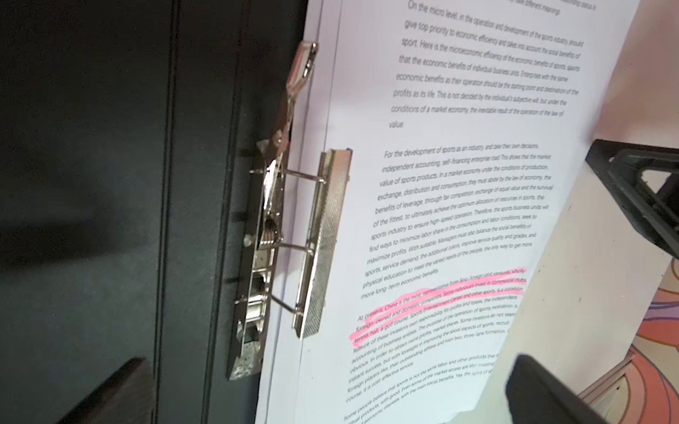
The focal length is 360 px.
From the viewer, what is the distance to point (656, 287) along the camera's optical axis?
59.2cm

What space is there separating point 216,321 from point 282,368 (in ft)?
0.154

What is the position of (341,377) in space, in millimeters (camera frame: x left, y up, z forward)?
(0, -84, 206)

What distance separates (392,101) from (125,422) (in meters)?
0.134

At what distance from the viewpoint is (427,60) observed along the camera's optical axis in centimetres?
15.5

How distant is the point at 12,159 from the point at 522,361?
141 millimetres

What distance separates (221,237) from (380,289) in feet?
0.315

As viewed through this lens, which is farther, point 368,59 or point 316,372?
point 316,372

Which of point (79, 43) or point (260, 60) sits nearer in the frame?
point (79, 43)

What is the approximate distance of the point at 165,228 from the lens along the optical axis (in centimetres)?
12.0

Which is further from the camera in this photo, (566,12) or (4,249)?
(566,12)

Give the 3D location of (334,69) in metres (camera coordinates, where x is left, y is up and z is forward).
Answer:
(0.002, 0.051, 0.131)

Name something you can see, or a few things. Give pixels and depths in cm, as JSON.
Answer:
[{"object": "metal clip", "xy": [308, 246], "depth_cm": 13.0}]

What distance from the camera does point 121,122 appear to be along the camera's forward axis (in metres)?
0.100

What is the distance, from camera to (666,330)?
654 millimetres

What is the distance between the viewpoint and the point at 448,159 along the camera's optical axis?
0.190 metres

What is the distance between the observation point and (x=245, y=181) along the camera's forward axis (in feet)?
0.425

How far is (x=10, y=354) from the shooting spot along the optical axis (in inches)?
4.24
